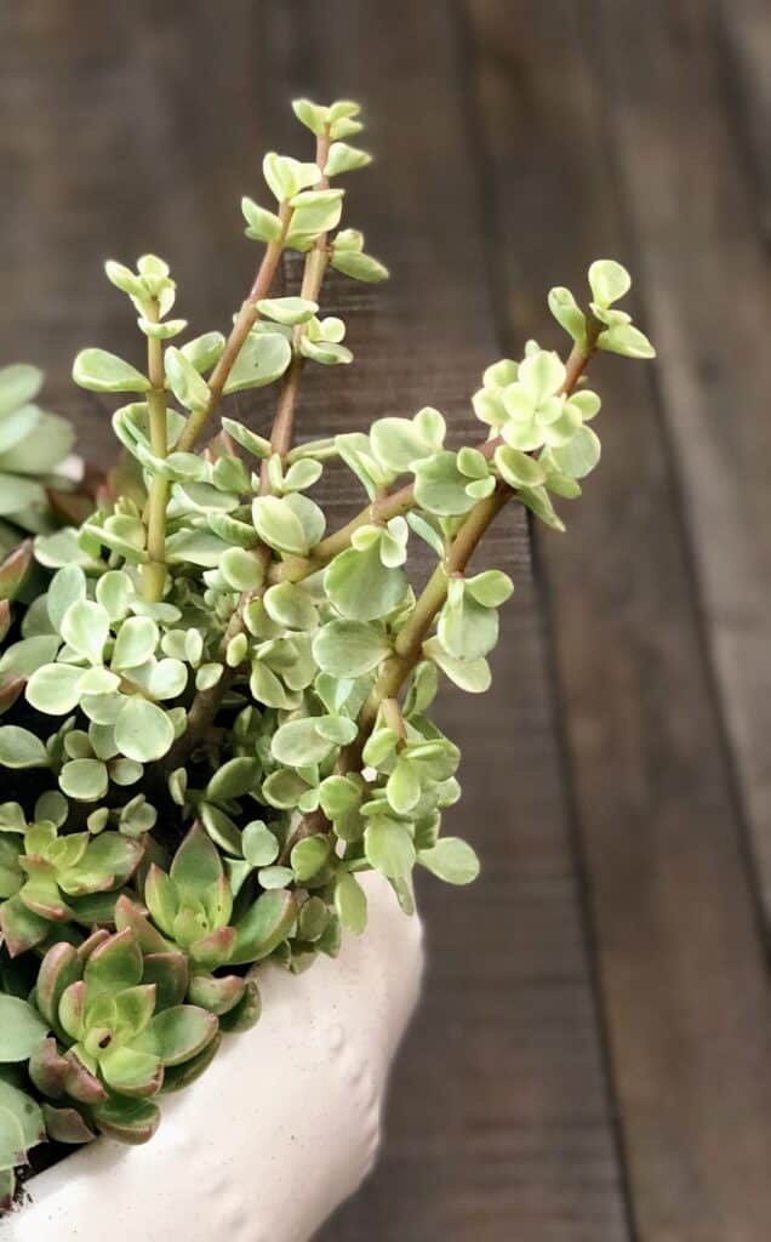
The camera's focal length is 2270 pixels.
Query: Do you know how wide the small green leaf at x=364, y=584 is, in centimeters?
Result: 1.5
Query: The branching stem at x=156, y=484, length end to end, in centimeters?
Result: 6.3
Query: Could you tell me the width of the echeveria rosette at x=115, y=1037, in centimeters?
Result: 4.3
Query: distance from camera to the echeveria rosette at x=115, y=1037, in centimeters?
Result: 46.7
